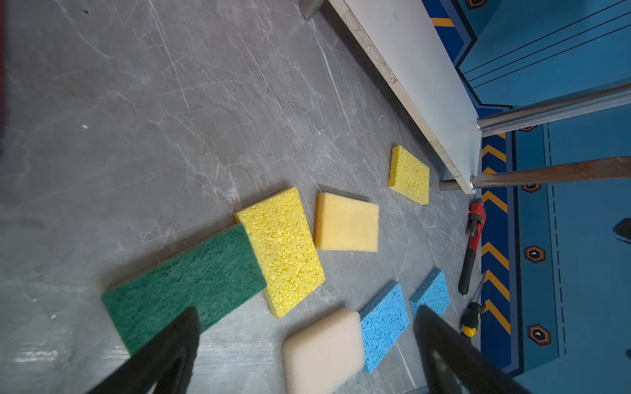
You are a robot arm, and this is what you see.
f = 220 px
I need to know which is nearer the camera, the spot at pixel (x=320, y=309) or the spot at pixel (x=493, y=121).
spot at pixel (x=320, y=309)
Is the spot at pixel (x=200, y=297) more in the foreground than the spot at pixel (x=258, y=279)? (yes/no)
Yes
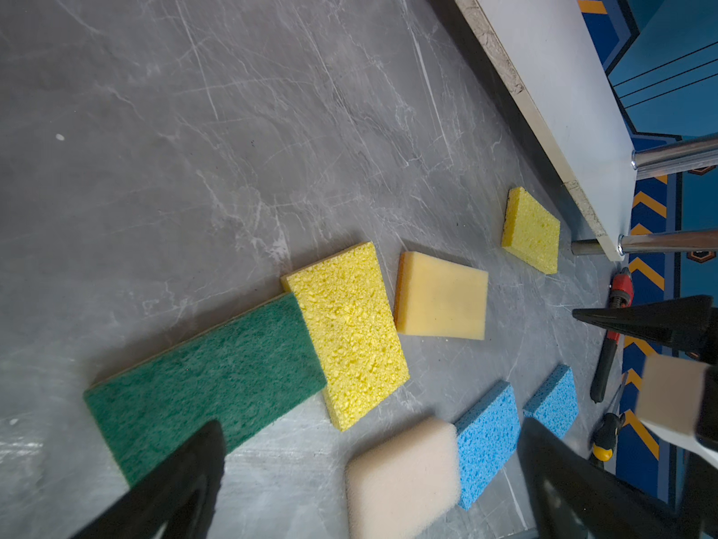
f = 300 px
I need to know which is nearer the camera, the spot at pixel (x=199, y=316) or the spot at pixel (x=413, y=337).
spot at pixel (x=199, y=316)
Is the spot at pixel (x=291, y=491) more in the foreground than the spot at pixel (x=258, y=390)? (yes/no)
No
